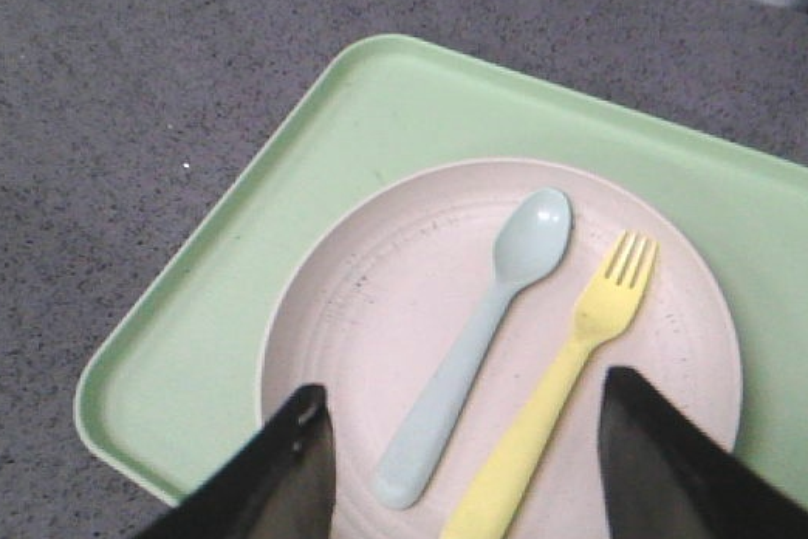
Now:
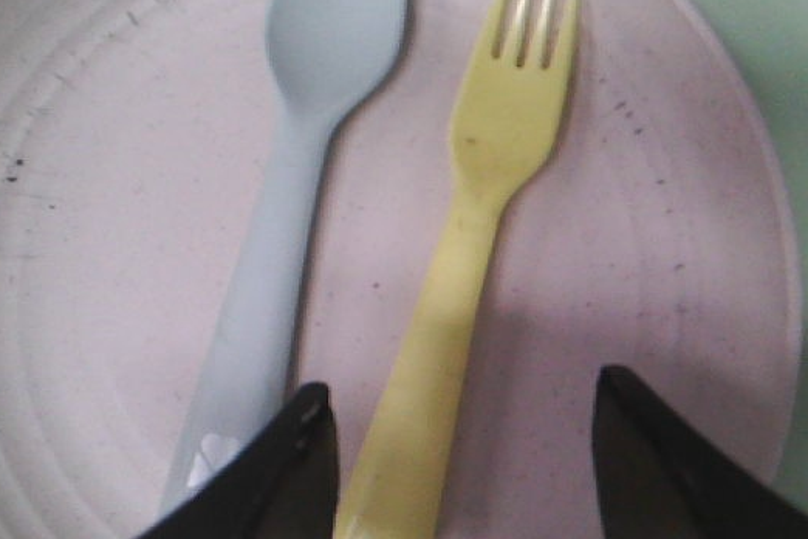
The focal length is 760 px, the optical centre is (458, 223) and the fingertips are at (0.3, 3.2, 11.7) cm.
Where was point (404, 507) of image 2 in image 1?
[504, 488]
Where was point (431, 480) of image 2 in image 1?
[521, 478]
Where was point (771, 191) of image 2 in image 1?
[733, 366]
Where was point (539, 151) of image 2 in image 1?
[619, 327]
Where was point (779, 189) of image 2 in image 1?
[737, 365]
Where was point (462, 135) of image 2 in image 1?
[580, 310]
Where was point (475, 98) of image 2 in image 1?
[591, 294]
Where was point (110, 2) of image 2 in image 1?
[426, 216]
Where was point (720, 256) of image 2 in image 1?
[706, 401]
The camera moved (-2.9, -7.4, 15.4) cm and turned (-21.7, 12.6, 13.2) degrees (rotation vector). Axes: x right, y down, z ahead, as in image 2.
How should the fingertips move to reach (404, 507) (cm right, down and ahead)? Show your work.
Same point in image 1: (504, 488)
Lens distortion: small
Without the rotation = (504, 488) rotated by (21.7, -12.6, -13.2) degrees = (362, 195)
Parallax in y = 195 - 507 = -312 px
Pixels from centre = 195 - 223 = -28 px
Depth = (focal length · move down - pixels from centre · move ahead) / parallax = (760 · (-7.4) - (-28) · 15.4) / (-312) = (-5624 - (-431.2)) / (-312) = -5192.8 / (-312) = 16.6 cm
Right of the camera = (x - centre x) · depth / focal length = (404 - 458) · 16.6 / 760 = -1.2 cm
Down from the camera = (y - centre y) · depth / focal length = (507 - 223) · 16.6 / 760 = 6.2 cm
From the fingertips = (right, down, depth) - fingertips = (-1.2, 6.2, 16.6) - (0.3, 3.2, 11.7) = (-1.5, 3.0, 4.9) cm
If I closed now, would that point be between the fingertips? no
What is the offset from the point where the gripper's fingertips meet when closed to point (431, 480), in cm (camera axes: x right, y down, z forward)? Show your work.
Same point in image 1: (521, 478)
Lens distortion: small
Without the rotation = (521, 478) rotated by (21.7, -12.6, -13.2) degrees = (375, 182)
Parallax in y = 182 - 480 = -298 px
Pixels from centre = 182 - 223 = -41 px
Depth = (focal length · move down - pixels from centre · move ahead) / parallax = (760 · (-7.4) - (-41) · 15.4) / (-298) = (-5624 - (-631.4)) / (-298) = -4992.6 / (-298) = 16.8 cm
Right of the camera = (x - centre x) · depth / focal length = (431 - 458) · 16.8 / 760 = -0.6 cm
Down from the camera = (y - centre y) · depth / focal length = (480 - 223) · 16.8 / 760 = 5.7 cm
From the fingertips = (right, down, depth) - fingertips = (-0.6, 5.7, 16.8) - (0.3, 3.2, 11.7) = (-0.9, 2.5, 5.1) cm
If I closed now, would that point be between the fingertips? no
